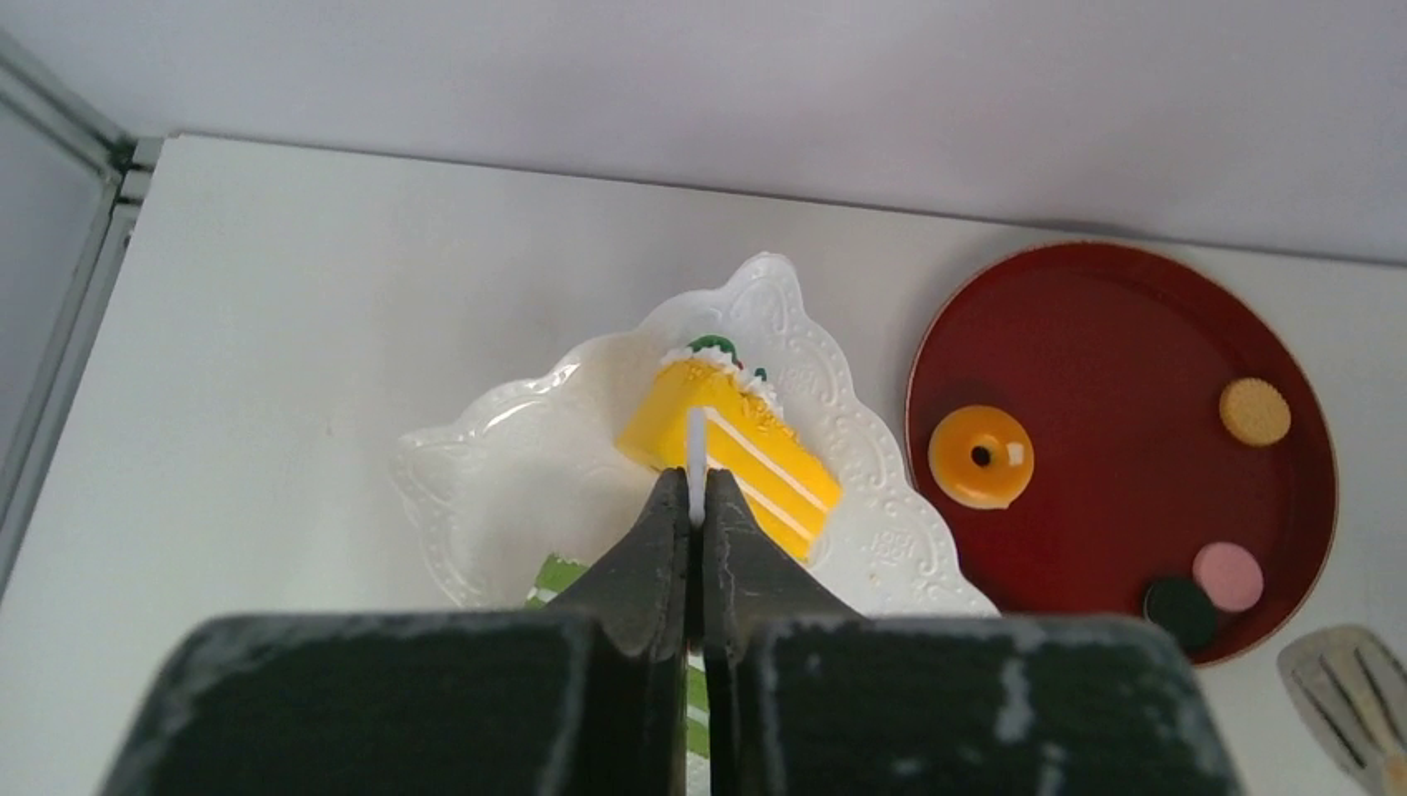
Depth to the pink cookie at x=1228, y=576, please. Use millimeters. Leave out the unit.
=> 478
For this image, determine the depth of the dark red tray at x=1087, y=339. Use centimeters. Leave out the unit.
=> 52.7
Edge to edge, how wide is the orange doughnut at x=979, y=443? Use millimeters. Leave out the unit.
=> 67
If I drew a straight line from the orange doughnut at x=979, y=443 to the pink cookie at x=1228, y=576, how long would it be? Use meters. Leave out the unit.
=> 0.194
